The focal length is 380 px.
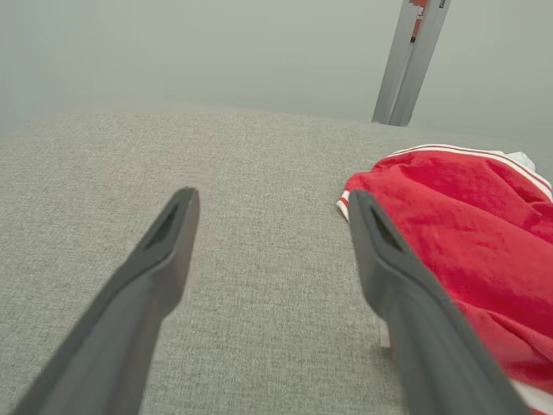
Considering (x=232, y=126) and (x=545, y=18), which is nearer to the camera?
(x=232, y=126)

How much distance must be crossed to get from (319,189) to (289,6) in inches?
18.49

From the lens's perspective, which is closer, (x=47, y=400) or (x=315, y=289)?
(x=47, y=400)

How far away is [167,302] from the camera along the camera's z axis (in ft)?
0.28

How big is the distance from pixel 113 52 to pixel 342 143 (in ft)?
1.80

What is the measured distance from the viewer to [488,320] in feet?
0.58

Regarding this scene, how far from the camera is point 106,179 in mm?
299

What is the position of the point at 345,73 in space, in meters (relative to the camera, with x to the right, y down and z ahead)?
(0.131, -0.257, 0.707)

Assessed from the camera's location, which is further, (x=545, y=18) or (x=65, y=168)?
(x=545, y=18)

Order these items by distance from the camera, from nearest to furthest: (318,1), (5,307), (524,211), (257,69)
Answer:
(5,307)
(524,211)
(318,1)
(257,69)

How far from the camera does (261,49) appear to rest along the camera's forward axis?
26.93 inches

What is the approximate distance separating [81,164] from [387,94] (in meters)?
0.60

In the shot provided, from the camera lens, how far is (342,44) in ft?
2.21

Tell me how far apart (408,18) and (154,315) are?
71.8 cm

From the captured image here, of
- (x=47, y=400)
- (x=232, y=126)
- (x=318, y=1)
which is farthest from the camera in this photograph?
(x=318, y=1)

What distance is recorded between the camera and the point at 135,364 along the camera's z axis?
0.222 ft

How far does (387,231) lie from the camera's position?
9.1 cm

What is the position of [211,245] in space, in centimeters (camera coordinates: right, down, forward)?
(-4.3, 2.5, 25.0)

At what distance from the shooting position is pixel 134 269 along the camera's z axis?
78 mm

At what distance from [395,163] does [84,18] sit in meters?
0.65

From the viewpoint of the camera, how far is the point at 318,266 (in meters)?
0.24

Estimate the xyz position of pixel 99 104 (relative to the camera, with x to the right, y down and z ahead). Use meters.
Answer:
(-0.210, -0.123, 0.429)

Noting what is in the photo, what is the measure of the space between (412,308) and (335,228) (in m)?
0.20
